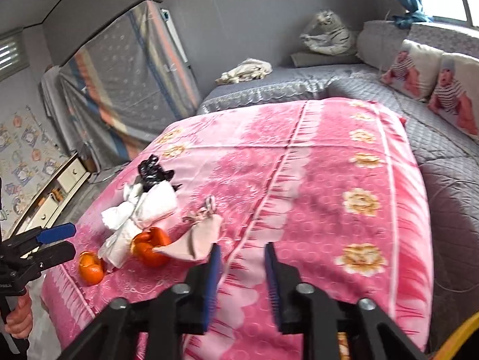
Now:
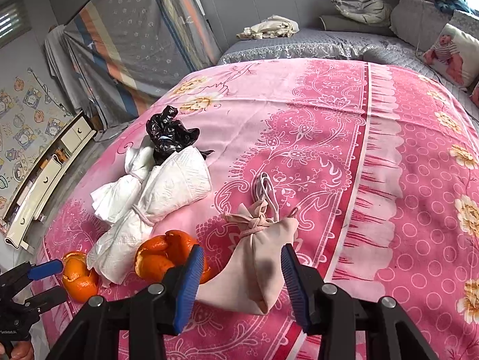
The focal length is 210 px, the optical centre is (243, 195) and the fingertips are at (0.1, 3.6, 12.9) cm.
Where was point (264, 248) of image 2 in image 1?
[198, 230]
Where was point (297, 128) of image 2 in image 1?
[236, 164]
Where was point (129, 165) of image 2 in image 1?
[126, 195]
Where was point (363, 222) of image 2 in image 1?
[266, 216]
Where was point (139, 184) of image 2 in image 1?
[133, 206]
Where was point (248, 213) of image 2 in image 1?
[194, 214]
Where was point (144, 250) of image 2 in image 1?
[136, 239]
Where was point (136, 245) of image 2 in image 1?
[132, 240]
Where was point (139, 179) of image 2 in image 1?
[134, 204]
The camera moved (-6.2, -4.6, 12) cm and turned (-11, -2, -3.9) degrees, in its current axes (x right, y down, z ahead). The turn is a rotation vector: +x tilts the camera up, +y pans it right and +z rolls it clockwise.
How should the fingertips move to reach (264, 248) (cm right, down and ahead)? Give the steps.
Same point in image 1: (198, 230)
Lens distortion: small
Without the rotation = (198, 230) rotated by (11, 2, 3.9) degrees = (205, 186)
Disparity in y = 186 - 248 = -62 px
Pixels from centre = 186 - 195 = -9 px
Depth = (focal length × move down - pixels from centre × move ahead) / disparity = (210 × (-4.6) - (-9) × 12) / (-62) = (-966 - (-108)) / (-62) = -858 / (-62) = 13.8 cm
Right of the camera ≈ 1.5 cm
Down from the camera ≈ 3.6 cm
Offset = (right, down, depth) - fingertips = (1.5, 3.6, 13.8) - (0.1, 3.6, 12.9) = (1.4, 0.0, 0.9) cm
Would closing now pinch that exact spot? maybe
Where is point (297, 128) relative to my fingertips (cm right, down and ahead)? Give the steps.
Same point in image 1: (236, 164)
Lens distortion: too large to triangulate
Estimated depth ≈ 25.5 cm
Right of the camera ≈ 7.1 cm
Down from the camera ≈ -8.7 cm
Offset = (right, down, depth) - fingertips = (7.1, -8.7, 25.5) - (0.1, 3.6, 12.9) = (7.0, -12.3, 12.6) cm
Would closing now pinch that exact spot? no
